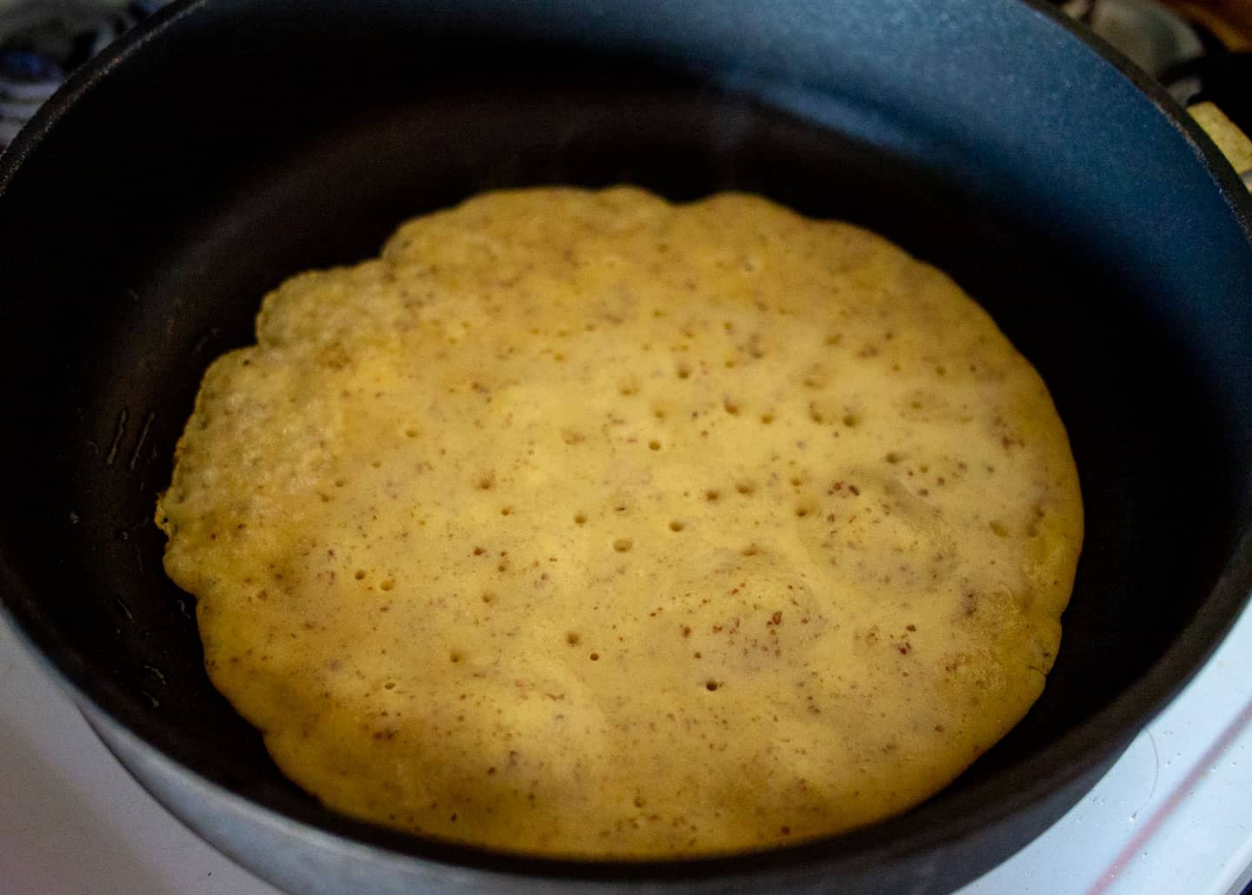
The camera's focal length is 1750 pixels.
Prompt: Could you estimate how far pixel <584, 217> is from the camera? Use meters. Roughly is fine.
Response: 0.40 m

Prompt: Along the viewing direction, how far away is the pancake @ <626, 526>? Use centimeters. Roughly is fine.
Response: 34 cm

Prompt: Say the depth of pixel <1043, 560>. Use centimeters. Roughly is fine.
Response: 34 cm

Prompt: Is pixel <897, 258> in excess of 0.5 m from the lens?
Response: Nope

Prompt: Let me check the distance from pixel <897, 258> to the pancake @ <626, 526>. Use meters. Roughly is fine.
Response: 0.10 m

